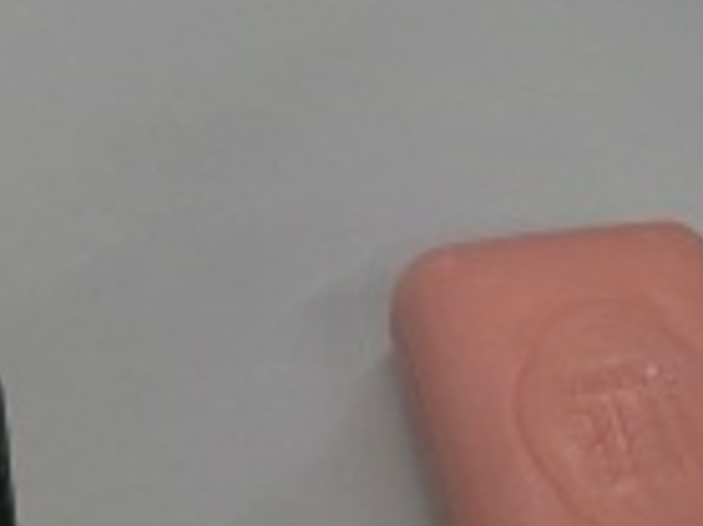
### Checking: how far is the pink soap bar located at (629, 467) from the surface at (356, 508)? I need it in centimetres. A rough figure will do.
5

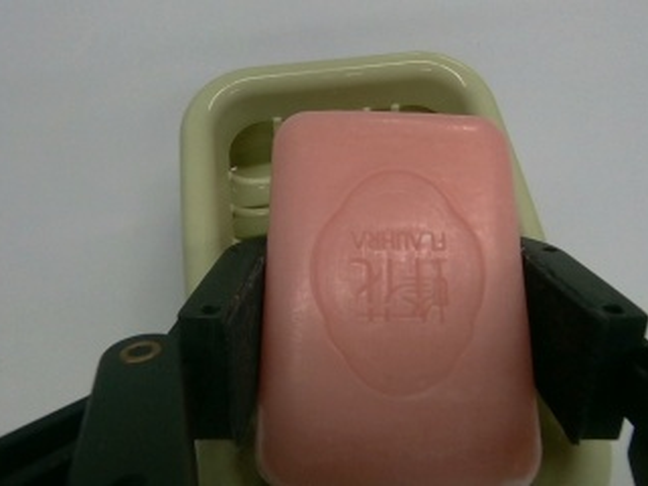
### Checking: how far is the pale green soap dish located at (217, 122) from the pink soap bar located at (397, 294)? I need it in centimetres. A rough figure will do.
7

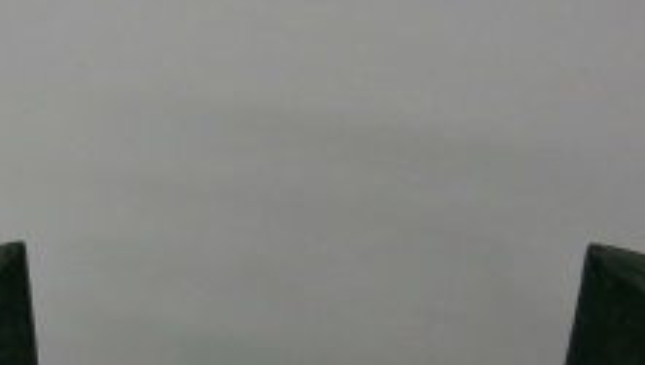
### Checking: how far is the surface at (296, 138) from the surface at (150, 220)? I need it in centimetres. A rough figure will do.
4

